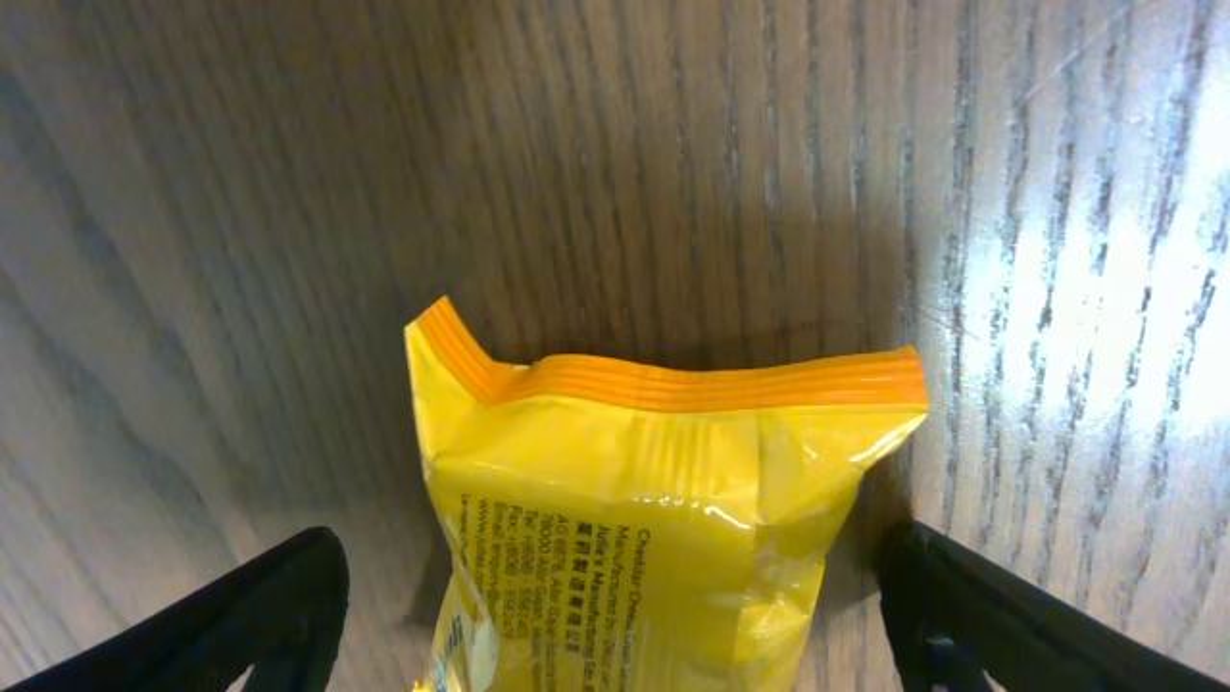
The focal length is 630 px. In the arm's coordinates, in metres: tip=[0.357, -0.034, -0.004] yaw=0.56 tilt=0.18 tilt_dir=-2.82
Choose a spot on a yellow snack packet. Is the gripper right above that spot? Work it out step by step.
Yellow snack packet: pixel (642, 487)
Where the gripper would land: (607, 572)
Gap right in the image ≈ 0.007 m
Gap up in the image ≈ 0.028 m
Image right, in the arm's axes = (cos(yaw), sin(yaw)) = (cos(0.56), sin(0.56)) = (0.847, 0.531)
Image up, in the arm's axes = (-sin(yaw), cos(yaw)) = (-0.531, 0.847)
Move = gap right · image right + gap up · image up = 0.007 · (0.847, 0.531) + 0.028 · (-0.531, 0.847) = (-0.009, 0.027) m
New position = tip + move = (0.357, -0.034) + (-0.009, 0.027) = (0.348, -0.007) m
Distance to move = √((-0.009)² + 0.027²) = 0.028 m
Lined up (within 0.02 m)? 0.028 ≥ 0.02, so no
